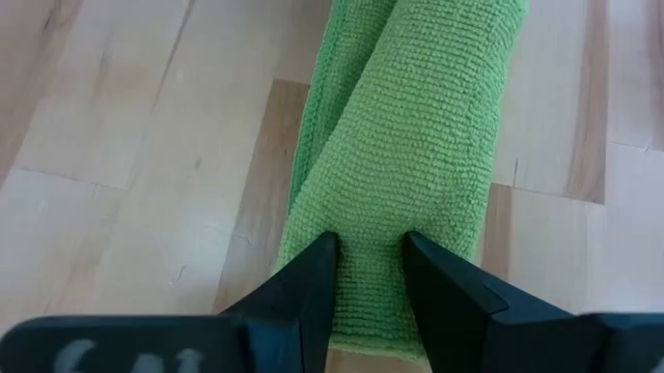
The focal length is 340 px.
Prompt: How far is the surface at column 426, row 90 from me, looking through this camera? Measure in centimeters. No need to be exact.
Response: Depth: 11 centimeters.

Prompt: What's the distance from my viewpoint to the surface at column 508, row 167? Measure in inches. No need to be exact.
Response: Maybe 5 inches.

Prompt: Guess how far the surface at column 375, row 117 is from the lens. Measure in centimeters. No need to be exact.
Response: Approximately 11 centimeters.

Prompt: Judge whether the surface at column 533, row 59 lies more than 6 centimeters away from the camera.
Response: Yes

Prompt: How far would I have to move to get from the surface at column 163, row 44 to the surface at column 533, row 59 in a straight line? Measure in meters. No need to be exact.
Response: About 0.15 meters, straight-line.

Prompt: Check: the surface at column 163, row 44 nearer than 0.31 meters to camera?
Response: Yes

